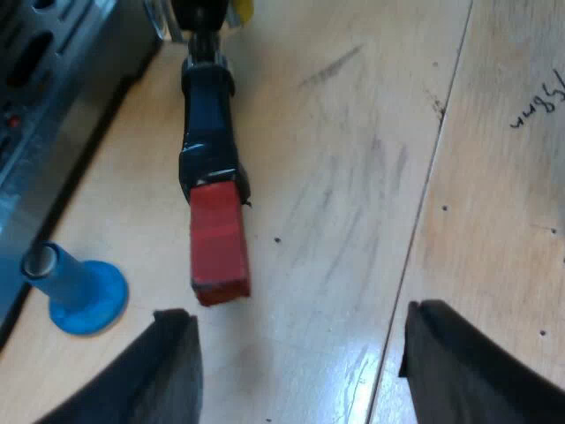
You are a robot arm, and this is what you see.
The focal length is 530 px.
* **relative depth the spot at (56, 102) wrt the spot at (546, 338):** 55 mm
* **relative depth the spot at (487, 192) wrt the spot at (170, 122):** -58 mm
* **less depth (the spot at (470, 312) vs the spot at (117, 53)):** The spot at (470, 312)
